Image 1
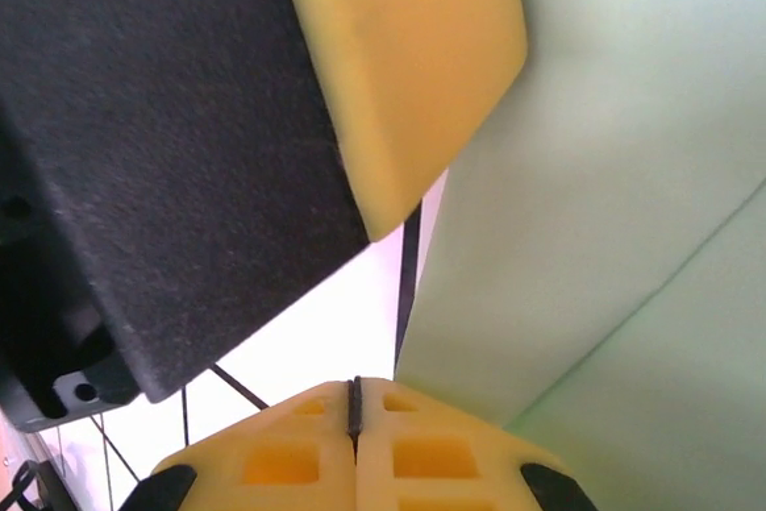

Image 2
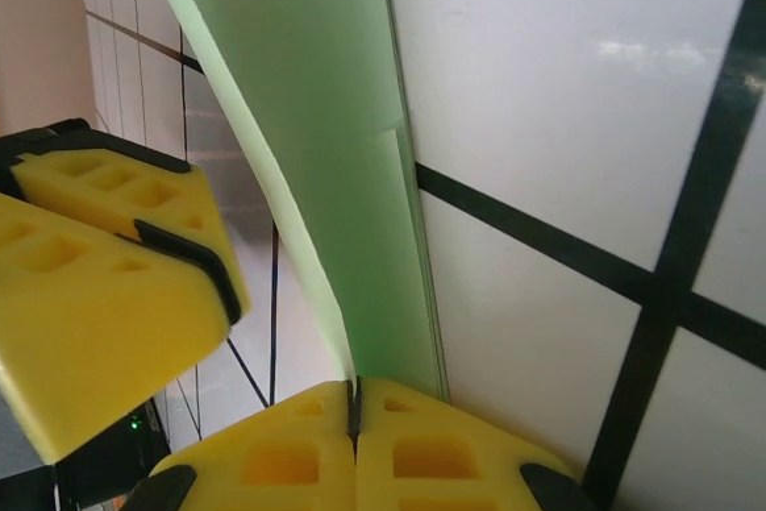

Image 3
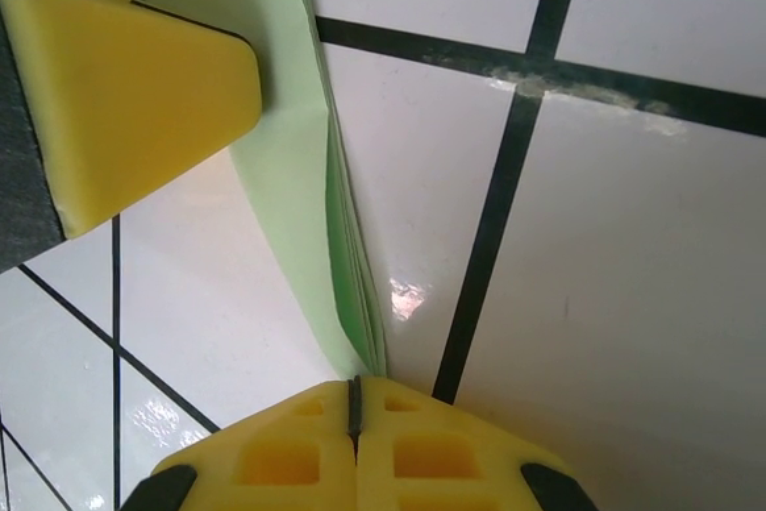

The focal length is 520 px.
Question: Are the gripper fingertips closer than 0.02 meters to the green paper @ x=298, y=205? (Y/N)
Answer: N

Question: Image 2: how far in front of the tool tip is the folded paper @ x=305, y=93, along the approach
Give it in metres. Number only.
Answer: 0.019

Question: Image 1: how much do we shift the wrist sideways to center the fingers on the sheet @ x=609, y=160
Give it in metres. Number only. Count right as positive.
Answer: +0.035

